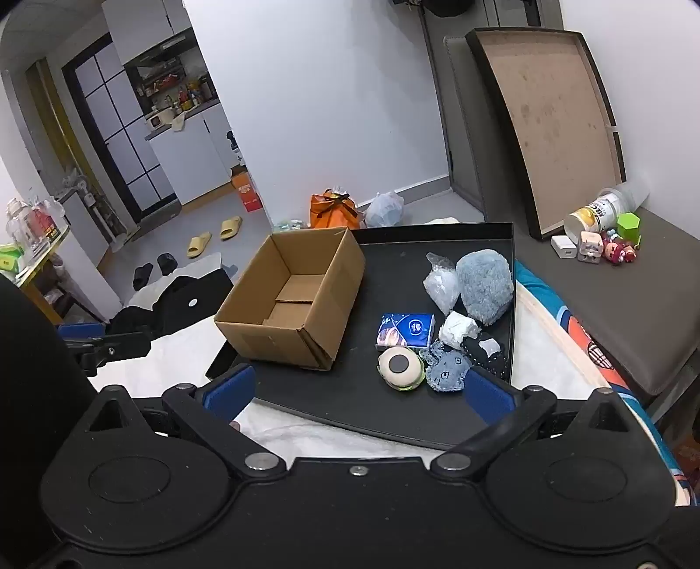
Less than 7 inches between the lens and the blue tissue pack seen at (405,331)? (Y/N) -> N
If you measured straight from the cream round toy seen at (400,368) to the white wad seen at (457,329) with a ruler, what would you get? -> ~3.3 inches
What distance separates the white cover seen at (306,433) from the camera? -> ~14.4 inches
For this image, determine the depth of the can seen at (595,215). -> ~18.9 inches
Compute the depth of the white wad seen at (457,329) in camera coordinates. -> ~15.0 inches
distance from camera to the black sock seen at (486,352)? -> ~13.8 inches
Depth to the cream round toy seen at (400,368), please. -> ~14.6 inches
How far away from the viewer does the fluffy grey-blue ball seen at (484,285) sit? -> ~14.6 inches
